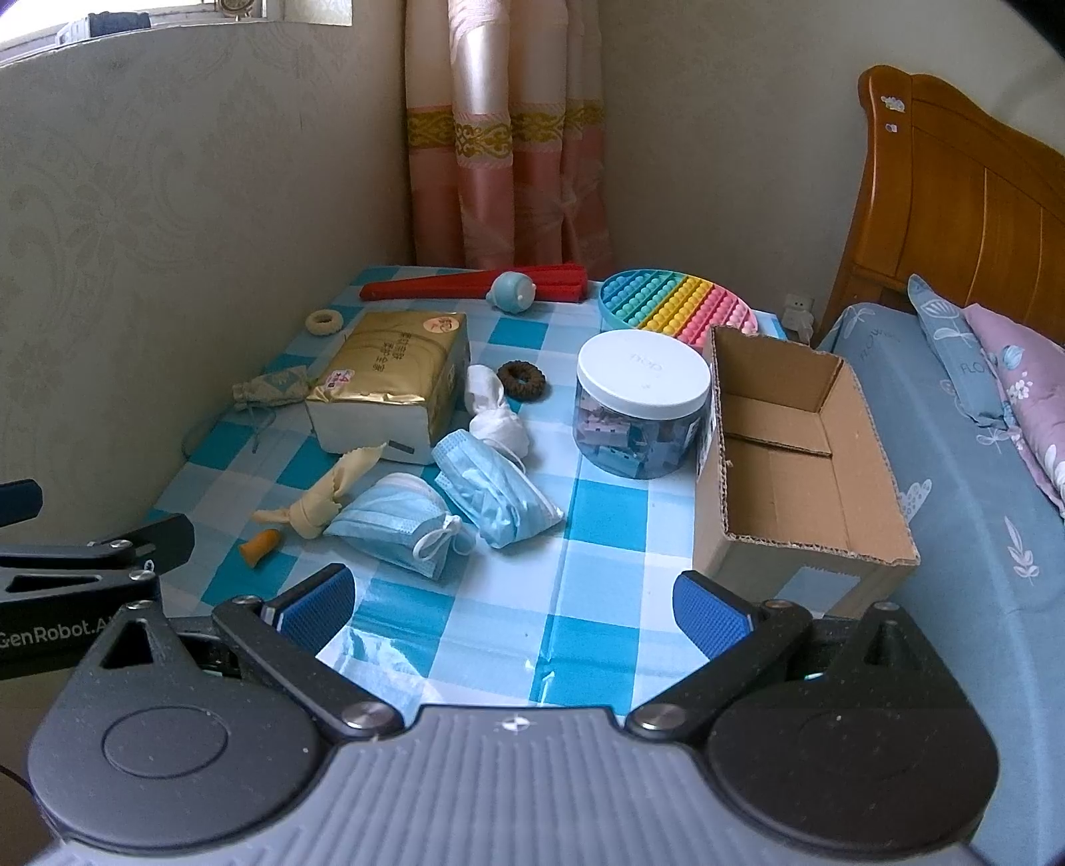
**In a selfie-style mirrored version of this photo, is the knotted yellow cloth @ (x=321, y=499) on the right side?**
Yes

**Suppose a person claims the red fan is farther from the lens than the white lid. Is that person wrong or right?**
Right

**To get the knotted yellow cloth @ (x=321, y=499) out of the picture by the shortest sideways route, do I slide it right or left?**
Left

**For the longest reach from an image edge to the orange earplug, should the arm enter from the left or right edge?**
Right

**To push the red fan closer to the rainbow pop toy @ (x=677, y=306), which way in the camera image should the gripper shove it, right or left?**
Right

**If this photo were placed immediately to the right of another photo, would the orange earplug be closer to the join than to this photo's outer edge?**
Yes

